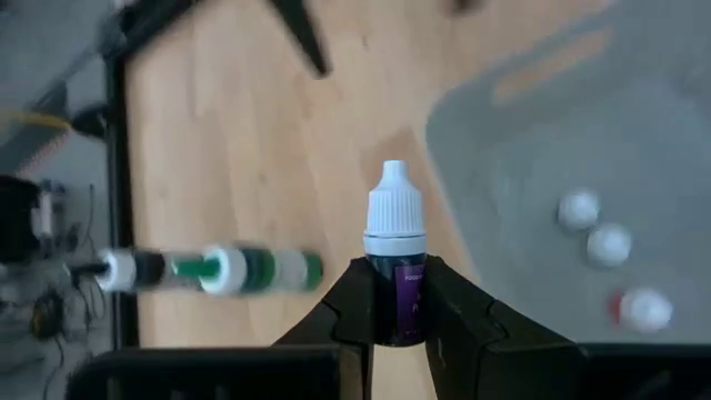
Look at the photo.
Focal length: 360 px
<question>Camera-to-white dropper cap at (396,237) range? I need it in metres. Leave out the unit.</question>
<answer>0.094</answer>
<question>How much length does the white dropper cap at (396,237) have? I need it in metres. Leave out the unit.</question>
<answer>0.027</answer>
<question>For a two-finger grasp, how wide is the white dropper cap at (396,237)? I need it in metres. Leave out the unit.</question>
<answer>0.015</answer>
